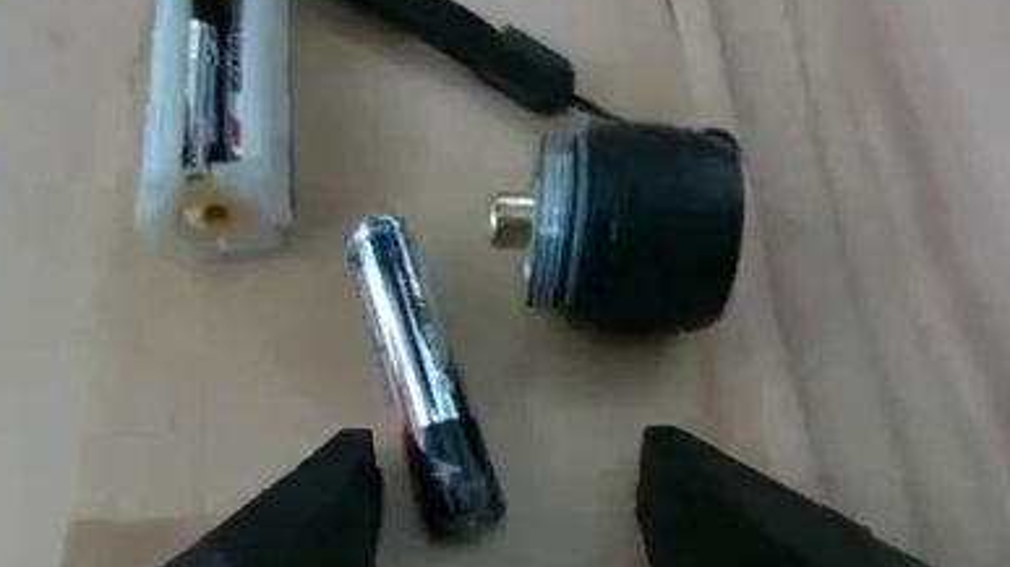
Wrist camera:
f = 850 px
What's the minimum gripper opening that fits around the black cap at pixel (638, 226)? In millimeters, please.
Somewhere near 30 mm.
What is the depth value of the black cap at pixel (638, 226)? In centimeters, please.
Roughly 10 cm from the viewpoint.
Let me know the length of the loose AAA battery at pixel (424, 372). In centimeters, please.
Roughly 4 cm at its longest.
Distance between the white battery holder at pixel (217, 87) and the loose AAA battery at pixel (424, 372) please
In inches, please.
Around 2 in, point to point.
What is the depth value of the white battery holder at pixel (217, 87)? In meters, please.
0.12 m.
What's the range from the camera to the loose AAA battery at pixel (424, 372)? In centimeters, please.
It's 10 cm away.
